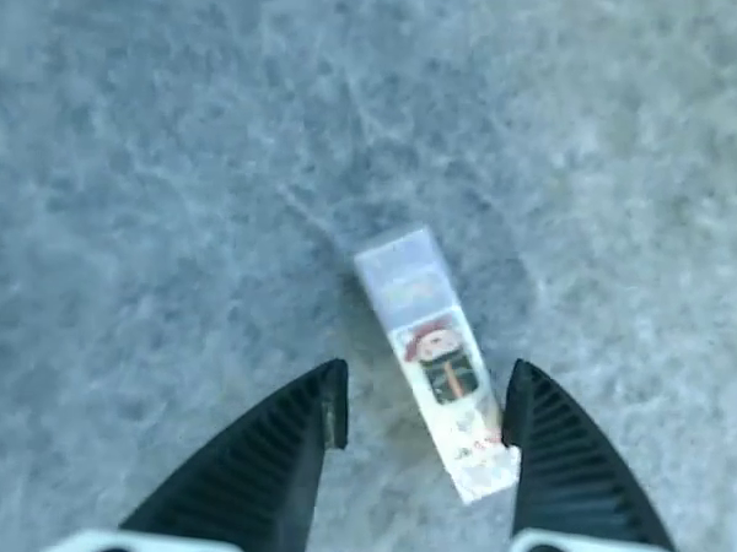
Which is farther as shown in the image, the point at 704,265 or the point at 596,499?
the point at 704,265

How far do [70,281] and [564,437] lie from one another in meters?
0.103

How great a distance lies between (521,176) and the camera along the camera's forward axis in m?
0.121

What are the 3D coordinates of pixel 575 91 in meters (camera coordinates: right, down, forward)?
(0.045, -0.040, 0.119)

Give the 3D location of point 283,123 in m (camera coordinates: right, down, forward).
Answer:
(-0.018, -0.032, 0.116)

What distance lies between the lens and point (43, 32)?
0.112 m

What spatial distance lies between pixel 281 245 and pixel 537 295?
0.058 m

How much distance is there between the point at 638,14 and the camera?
118 mm

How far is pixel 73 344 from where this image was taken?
121 millimetres

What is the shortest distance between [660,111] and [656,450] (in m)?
0.080

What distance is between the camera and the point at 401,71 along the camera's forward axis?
116 mm

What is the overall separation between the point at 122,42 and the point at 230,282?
0.053 m

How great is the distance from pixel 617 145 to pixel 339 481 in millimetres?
98

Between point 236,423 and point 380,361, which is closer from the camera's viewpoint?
point 236,423

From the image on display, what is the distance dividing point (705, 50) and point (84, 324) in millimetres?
147

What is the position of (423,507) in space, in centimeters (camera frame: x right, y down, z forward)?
(1.3, 5.4, 13.0)

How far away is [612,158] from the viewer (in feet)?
0.398

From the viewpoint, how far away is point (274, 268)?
12.0 centimetres

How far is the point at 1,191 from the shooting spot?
11.6 cm

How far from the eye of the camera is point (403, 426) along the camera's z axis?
0.127 meters
